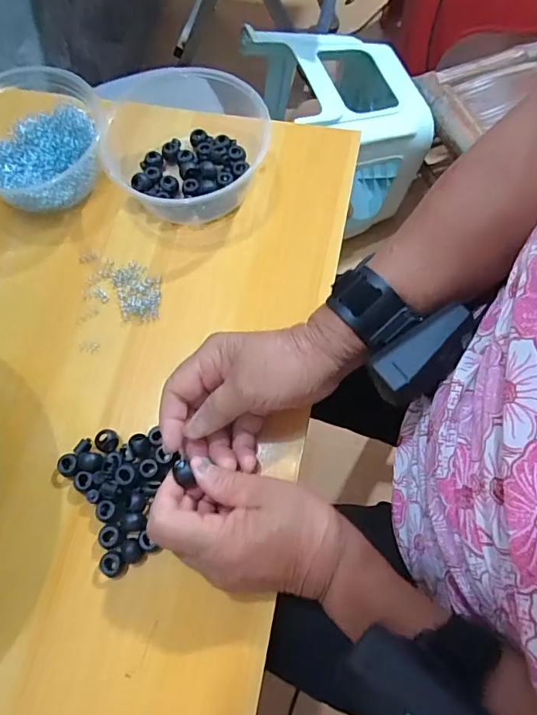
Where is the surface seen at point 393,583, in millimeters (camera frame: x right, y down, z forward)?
(74, 134, 269)

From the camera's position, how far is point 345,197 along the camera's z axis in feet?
1.486

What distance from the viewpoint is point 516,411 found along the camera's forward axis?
211mm

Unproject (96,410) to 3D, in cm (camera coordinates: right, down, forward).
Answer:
(-14.8, 4.6, 39.2)

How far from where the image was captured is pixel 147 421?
0.398 m

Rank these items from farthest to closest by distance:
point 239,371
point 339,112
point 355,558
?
point 339,112, point 239,371, point 355,558

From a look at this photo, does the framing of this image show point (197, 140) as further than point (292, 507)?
Yes

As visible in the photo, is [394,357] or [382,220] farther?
[382,220]

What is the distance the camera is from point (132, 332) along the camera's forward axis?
404 millimetres

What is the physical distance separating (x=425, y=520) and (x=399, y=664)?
0.326 ft

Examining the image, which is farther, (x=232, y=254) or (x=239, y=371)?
(x=232, y=254)

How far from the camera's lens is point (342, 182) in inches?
17.95

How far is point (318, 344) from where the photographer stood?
0.310 meters

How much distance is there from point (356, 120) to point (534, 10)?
1.639 feet

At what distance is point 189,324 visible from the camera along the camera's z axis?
1.349 feet

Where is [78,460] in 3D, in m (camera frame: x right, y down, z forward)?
(-0.145, 0.079, 0.346)

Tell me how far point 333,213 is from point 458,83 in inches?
24.77

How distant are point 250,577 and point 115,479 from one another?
12.3 centimetres

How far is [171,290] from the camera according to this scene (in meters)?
0.409

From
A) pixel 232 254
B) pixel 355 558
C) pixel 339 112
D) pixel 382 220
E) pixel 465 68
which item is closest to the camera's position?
pixel 355 558

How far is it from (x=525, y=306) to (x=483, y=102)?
0.821m

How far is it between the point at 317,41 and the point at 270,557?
881 millimetres

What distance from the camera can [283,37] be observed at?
2.640 feet
